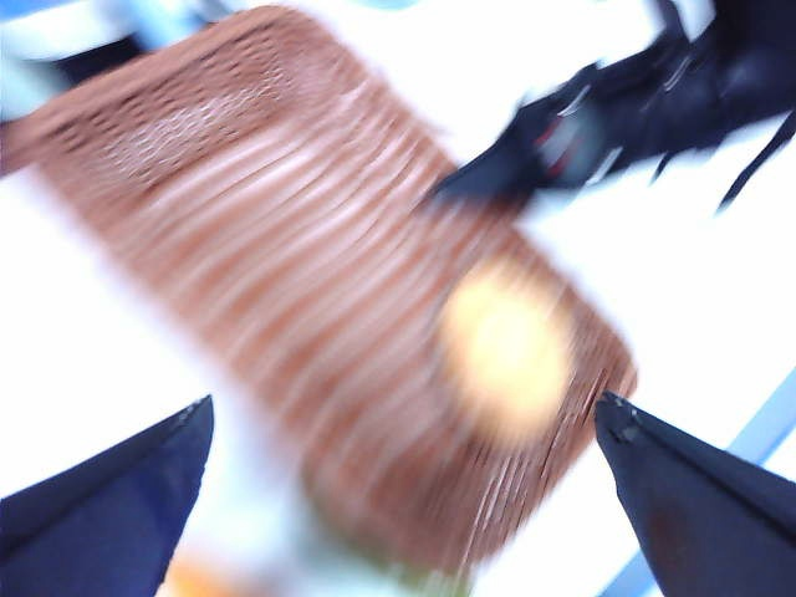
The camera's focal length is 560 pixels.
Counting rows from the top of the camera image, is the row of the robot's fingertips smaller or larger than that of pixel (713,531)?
smaller
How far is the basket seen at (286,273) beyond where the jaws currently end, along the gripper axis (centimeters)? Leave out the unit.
22.4
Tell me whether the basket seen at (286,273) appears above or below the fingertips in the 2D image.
above
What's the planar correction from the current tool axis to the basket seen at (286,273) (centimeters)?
7.6 to the left, 3.7 down
